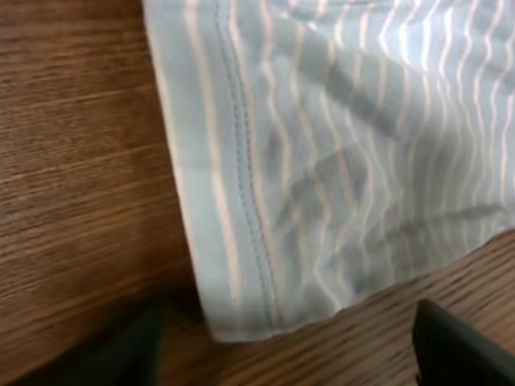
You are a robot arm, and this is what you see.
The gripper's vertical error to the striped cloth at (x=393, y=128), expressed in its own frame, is 3.7 cm up.
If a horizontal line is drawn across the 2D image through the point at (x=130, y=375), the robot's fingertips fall above it.
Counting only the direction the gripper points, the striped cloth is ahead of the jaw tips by 5.6 cm.
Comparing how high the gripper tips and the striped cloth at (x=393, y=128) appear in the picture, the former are lower.
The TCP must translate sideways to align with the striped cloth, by 3.9 cm right.
